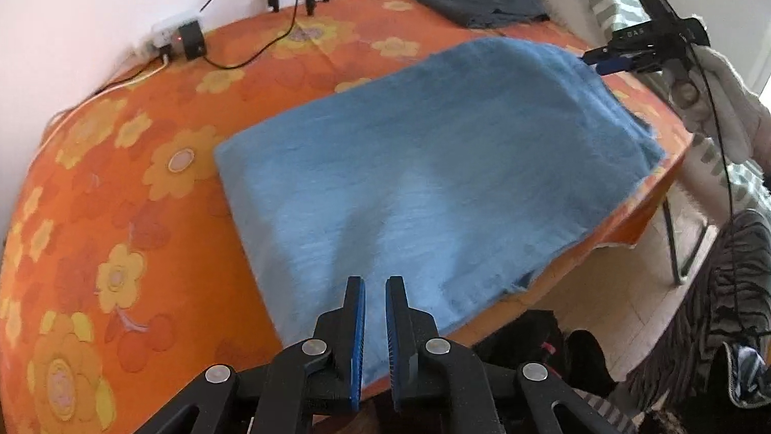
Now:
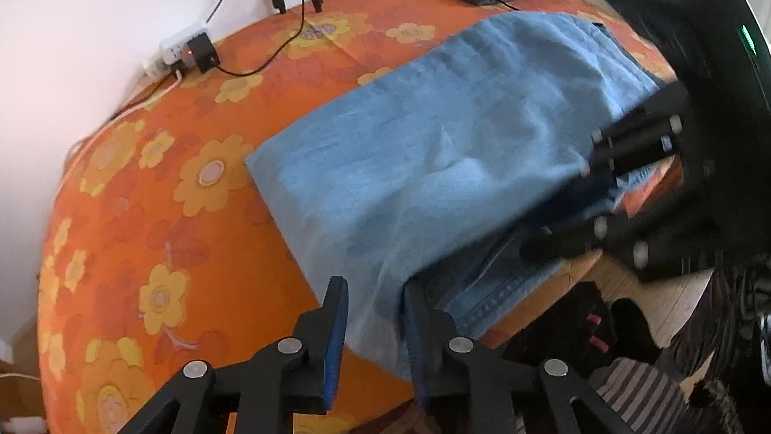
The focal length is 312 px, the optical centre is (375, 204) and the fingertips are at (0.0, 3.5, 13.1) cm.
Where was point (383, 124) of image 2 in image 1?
[354, 132]
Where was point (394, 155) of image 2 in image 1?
[361, 162]
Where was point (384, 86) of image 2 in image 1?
[360, 96]
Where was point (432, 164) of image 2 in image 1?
[397, 176]
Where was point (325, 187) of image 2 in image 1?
[288, 188]
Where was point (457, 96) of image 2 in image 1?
[431, 112]
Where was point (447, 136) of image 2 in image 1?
[415, 150]
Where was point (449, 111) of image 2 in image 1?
[421, 126]
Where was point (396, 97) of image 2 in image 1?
[370, 107]
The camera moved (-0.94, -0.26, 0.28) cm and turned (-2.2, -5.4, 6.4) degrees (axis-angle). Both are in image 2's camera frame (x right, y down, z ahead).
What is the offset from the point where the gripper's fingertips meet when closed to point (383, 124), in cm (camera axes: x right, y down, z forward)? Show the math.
In image 1: (354, 132)
Lens distortion: too large to triangulate
Depth ≈ 26.6 cm
Right of the camera ≈ 0.7 cm
Down from the camera ≈ -7.0 cm
Offset = (right, down, depth) − fingertips = (0.7, -7.0, 26.6) − (0.0, 3.5, 13.1) = (0.7, -10.5, 13.5) cm
Is that point where the fingertips would close? no
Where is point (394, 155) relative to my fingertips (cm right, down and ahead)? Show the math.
In image 1: (361, 162)
Lens distortion: small
With the camera's turn undone = (361, 162) rotated by (2.2, 5.4, -6.4) degrees = (385, 150)
Disparity in x = 385 − 394 = -9 px, too small to triangulate
Depth ≈ 24.7 cm
Right of the camera = (x − centre x) × depth / focal length = (394 − 375) × 24.7 / 312 = 1.5 cm
Down from the camera = (y − centre y) × depth / focal length = (155 − 204) × 24.7 / 312 = -3.9 cm
Offset = (right, down, depth) − fingertips = (1.5, -3.9, 24.7) − (0.0, 3.5, 13.1) = (1.5, -7.4, 11.6) cm
Is that point where the fingertips would close? no
